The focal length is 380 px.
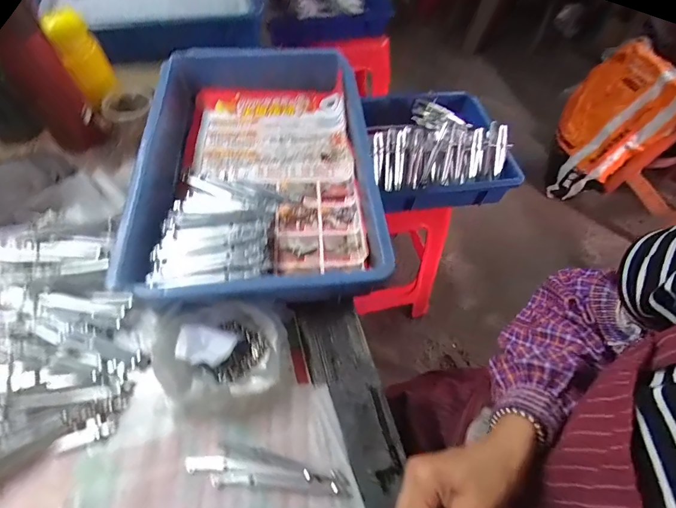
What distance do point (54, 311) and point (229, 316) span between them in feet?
0.606

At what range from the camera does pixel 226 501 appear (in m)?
0.340

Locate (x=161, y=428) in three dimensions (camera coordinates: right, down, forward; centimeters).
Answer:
(-17.1, 16.9, 36.4)

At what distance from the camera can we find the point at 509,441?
0.311m

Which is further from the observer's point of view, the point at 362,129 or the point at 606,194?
the point at 606,194

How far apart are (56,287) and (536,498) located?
1.694ft

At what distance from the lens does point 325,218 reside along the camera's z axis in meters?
0.521

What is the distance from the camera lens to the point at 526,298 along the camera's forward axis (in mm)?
1277

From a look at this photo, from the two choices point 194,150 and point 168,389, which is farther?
point 194,150

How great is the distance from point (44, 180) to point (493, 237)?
1188 mm

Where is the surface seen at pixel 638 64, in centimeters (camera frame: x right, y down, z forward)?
(91.6, -57.5, 114.3)

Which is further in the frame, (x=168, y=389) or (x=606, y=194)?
(x=606, y=194)

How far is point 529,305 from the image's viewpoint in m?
0.469

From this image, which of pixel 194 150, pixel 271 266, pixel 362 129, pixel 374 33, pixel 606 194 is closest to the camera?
pixel 271 266

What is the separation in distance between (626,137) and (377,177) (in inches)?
42.20

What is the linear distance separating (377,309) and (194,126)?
2.237 feet

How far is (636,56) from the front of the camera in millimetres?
1102

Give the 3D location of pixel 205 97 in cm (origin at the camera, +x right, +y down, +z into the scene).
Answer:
(-21.5, -25.4, 60.9)

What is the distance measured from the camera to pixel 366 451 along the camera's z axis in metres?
0.356

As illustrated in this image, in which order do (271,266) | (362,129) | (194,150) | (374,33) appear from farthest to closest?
1. (374,33)
2. (194,150)
3. (362,129)
4. (271,266)

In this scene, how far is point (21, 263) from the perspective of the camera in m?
0.417

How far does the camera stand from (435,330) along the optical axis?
1.120 meters

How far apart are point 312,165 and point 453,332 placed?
77.3 centimetres
